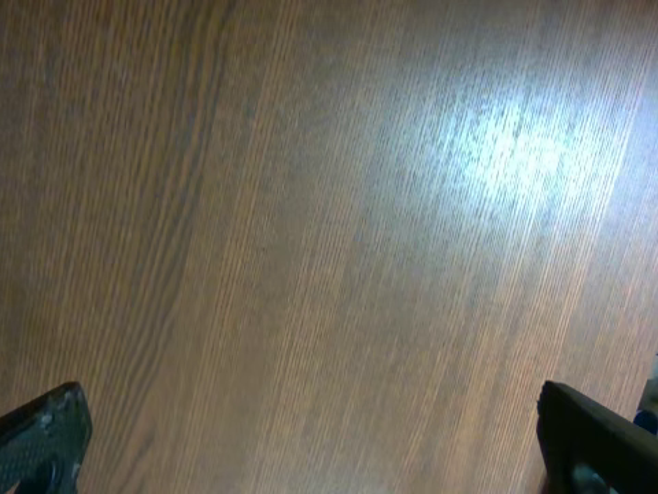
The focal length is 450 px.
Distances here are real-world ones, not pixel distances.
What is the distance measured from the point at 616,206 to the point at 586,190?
3.1 cm

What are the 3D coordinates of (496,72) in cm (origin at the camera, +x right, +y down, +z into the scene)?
(11.1, -11.6, 29.9)

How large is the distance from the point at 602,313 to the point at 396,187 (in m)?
0.199

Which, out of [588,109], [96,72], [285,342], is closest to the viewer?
[96,72]

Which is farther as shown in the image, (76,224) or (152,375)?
(152,375)

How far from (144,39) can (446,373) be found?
0.294 metres

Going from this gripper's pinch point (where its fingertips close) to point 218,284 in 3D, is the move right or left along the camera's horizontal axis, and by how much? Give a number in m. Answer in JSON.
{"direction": "left", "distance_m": 0.064}

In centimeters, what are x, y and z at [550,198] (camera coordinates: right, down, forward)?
(15.7, -3.5, 32.6)

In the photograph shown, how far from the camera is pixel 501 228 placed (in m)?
0.319

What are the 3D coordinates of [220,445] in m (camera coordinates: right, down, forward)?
(-0.073, 0.133, 0.293)

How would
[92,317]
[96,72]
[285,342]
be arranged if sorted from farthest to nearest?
1. [285,342]
2. [92,317]
3. [96,72]

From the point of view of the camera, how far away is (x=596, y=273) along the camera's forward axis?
0.347m

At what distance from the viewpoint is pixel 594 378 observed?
36.4 cm

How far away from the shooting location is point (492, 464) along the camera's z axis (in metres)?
0.353

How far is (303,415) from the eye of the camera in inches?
12.01

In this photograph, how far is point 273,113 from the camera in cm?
26.7

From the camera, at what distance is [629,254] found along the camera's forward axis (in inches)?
13.85

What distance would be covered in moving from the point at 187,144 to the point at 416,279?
0.568 feet

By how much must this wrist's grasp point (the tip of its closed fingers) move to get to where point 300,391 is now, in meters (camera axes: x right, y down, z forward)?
(-0.014, 0.064, 0.207)

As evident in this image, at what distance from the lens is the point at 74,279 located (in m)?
0.253

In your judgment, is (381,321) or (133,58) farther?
(381,321)

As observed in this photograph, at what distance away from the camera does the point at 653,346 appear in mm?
375

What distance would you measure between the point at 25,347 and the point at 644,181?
1.442 ft

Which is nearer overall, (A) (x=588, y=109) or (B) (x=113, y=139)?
(B) (x=113, y=139)

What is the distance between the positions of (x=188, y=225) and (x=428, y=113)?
0.169 meters

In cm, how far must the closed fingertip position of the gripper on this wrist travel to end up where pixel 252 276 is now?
19.1

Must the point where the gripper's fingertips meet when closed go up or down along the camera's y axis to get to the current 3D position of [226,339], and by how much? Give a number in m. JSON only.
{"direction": "down", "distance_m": 0.025}
